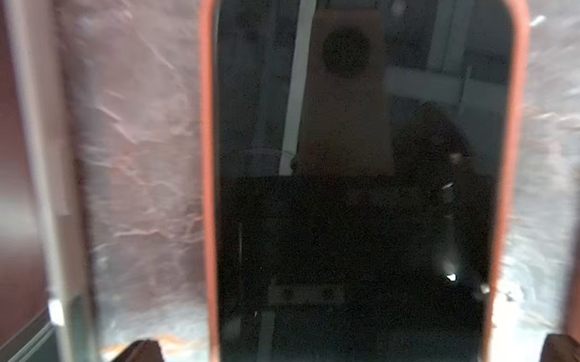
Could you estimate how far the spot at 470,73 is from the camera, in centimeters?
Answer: 8.9
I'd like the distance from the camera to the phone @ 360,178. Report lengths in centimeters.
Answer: 10.0
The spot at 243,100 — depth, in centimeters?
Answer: 9.9
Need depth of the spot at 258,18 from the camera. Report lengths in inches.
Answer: 3.6
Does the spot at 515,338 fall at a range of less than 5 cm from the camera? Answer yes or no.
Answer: No
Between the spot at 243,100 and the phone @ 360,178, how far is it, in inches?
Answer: 1.3
